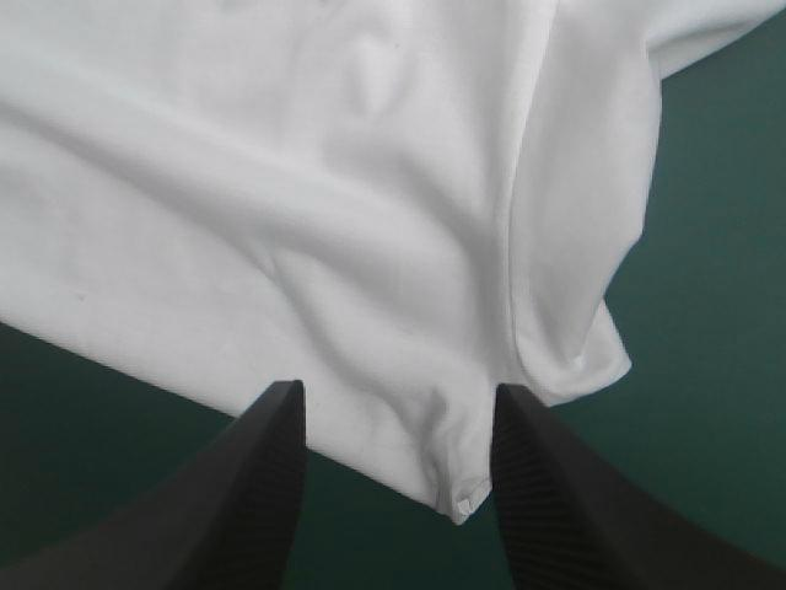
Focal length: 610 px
**How far forward until the jaws are level with the T-shirt at x=308, y=184? Round it.**
0.13 m

